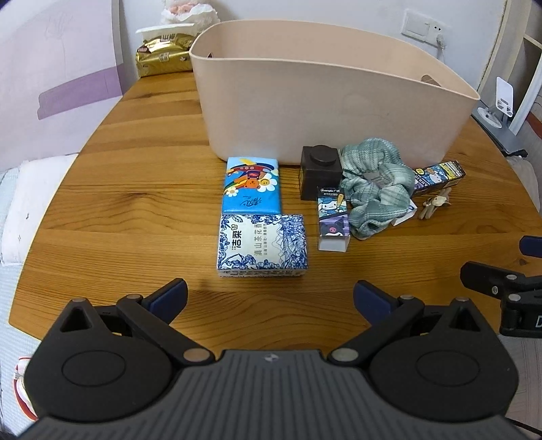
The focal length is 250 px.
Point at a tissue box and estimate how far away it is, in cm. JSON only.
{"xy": [165, 30], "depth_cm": 35.9}
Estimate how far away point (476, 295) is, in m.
0.17
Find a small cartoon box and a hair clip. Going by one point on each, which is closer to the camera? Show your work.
Small cartoon box: at (333, 220), depth ≈ 19.0 cm
Hair clip: at (434, 203), depth ≈ 21.5 cm
Compare the depths: 19.0 < 21.5
Closer to the camera: small cartoon box
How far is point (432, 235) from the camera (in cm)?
21.3
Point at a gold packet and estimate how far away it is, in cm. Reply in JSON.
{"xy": [162, 55], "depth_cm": 38.3}
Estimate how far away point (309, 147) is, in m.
0.21
